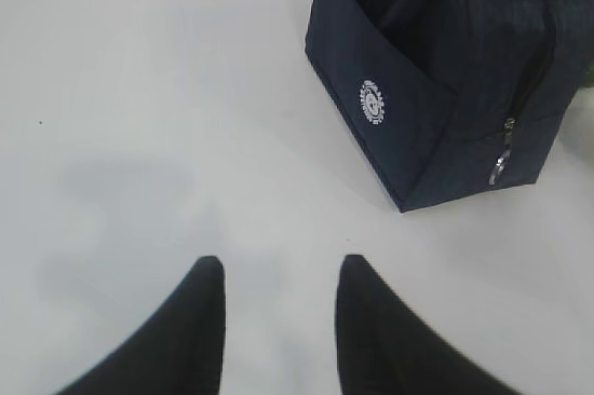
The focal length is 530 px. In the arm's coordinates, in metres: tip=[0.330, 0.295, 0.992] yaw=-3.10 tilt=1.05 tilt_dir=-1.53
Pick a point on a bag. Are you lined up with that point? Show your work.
Bag: pixel (458, 26)
Where the gripper would land if lowered vertically: below the image
Offset right in the image ≈ 0.103 m
Offset up in the image ≈ 0.197 m
Image right, in the arm's axes = (cos(yaw), sin(yaw)) = (cos(-3.10), sin(-3.10)) = (-0.999, -0.042)
Image up, in the arm's axes = (-sin(yaw), cos(yaw)) = (0.042, -0.999)
Move = offset right × image right + offset up × image up = 0.103 × (-0.999, -0.042) + 0.197 × (0.042, -0.999) = (-0.095, -0.201) m
Goal = tip + move = (0.330, 0.295) + (-0.095, -0.201) = (0.235, 0.094) m
Distance to move = √((-0.095)² + (-0.201)²) = 0.222 m
Lined up (within 0.02 m)? 0.222 ≥ 0.02, so no
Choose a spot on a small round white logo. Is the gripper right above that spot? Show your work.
Small round white logo: pixel (372, 98)
Where the gripper would land if lowered vertically: below the image
Offset right in the image ≈ 0.074 m
Offset up in the image ≈ 0.233 m
Image right, in the arm's axes = (cos(yaw), sin(yaw)) = (cos(-3.10), sin(-3.10)) = (-0.999, -0.042)
Image up, in the arm's axes = (-sin(yaw), cos(yaw)) = (0.042, -0.999)
Move = offset right × image right + offset up × image up = 0.074 × (-0.999, -0.042) + 0.233 × (0.042, -0.999) = (-0.064, -0.236) m
Goal = tip + move = (0.330, 0.295) + (-0.064, -0.236) = (0.266, 0.059) m
Distance to move = √((-0.064)² + (-0.236)²) = 0.245 m
Lined up (within 0.02 m)? 0.245 ≥ 0.02, so no
